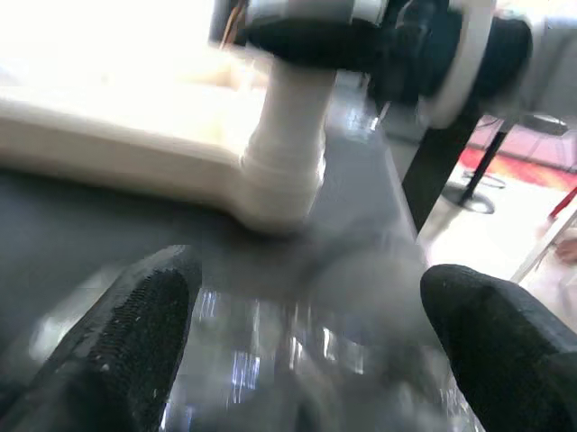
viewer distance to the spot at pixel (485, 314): 75 millimeters
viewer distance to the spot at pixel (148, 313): 67 millimeters
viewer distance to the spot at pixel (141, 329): 64 millimeters
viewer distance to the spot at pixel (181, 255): 90 millimeters
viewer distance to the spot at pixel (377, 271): 293 millimeters
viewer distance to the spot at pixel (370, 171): 466 millimeters
